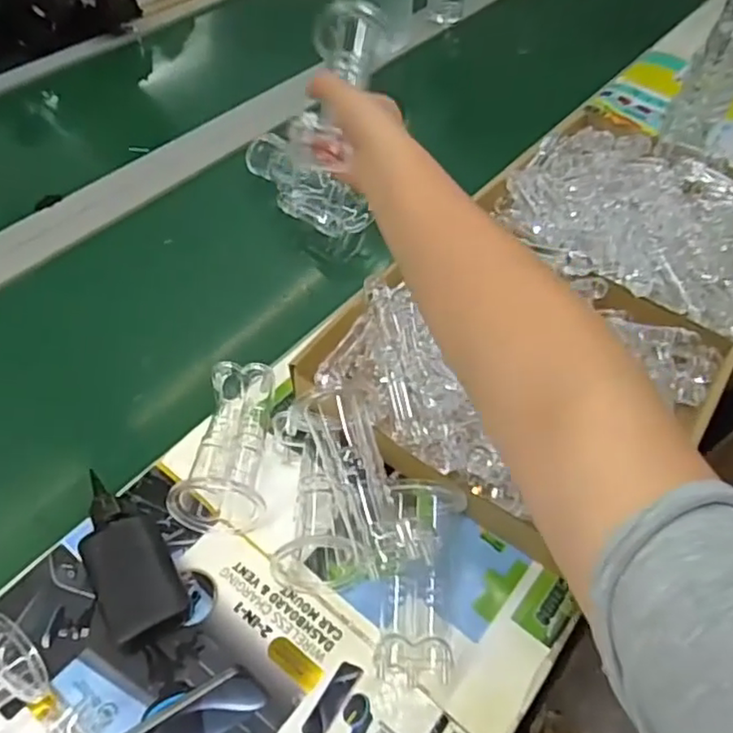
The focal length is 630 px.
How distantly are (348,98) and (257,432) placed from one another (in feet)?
0.89

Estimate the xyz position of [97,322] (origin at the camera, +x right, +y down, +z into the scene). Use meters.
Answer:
(-0.375, -0.062, 0.873)

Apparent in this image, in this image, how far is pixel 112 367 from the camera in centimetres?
89.9

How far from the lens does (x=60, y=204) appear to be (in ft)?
2.55

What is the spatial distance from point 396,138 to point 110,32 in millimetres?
876

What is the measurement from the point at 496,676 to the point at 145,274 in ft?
2.27

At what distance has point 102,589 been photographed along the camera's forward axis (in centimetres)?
44.4

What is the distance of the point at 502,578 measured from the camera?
47.4 centimetres

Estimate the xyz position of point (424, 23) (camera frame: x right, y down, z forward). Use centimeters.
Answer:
(10.3, -61.0, 111.4)

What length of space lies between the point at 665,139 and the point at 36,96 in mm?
965

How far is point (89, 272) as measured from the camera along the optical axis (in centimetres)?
84.0

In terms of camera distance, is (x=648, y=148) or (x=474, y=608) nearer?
(x=474, y=608)

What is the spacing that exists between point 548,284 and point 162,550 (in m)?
0.34

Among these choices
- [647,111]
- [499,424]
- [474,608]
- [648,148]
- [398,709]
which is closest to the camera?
[499,424]

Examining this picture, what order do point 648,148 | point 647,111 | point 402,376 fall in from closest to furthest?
1. point 402,376
2. point 648,148
3. point 647,111

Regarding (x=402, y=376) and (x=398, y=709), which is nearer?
(x=398, y=709)

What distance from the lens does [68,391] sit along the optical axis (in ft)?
2.86

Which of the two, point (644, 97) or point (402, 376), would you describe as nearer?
point (402, 376)

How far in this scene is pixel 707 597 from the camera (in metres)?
0.22

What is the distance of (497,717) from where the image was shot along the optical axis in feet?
1.37

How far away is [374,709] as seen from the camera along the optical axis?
1.362 feet

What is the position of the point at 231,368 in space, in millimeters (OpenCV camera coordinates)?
(-117, 2, 540)

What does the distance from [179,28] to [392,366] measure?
0.98 metres
